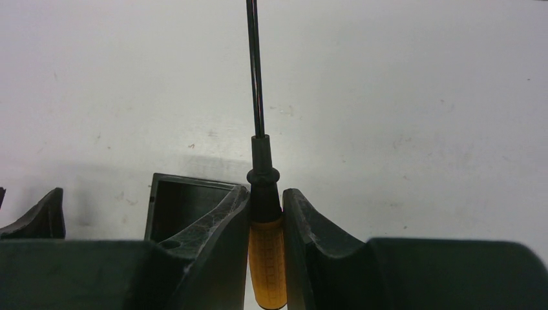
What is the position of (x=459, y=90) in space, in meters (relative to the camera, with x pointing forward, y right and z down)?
(0.415, 0.281, -0.097)

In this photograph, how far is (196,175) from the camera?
0.443m

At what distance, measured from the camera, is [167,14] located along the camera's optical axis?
1.516 ft

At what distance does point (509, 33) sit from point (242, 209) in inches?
20.41

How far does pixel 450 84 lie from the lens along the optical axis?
416mm

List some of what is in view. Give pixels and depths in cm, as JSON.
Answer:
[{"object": "screwdriver", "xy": [267, 258], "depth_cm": 14.3}]

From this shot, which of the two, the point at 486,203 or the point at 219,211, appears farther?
the point at 486,203

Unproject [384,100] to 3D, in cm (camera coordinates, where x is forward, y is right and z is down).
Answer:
(42.4, 17.1, -8.2)

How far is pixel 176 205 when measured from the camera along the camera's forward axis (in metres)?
0.424

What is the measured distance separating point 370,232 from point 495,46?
0.335 metres

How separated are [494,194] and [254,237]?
1.394 ft

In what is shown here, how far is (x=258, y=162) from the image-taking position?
13.6cm

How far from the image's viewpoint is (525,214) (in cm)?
39.8

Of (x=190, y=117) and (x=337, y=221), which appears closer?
(x=337, y=221)

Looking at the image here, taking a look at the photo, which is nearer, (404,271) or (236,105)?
(404,271)

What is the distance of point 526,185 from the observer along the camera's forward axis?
40.0cm

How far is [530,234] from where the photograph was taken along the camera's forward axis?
39.6 cm

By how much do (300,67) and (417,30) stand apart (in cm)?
18.5
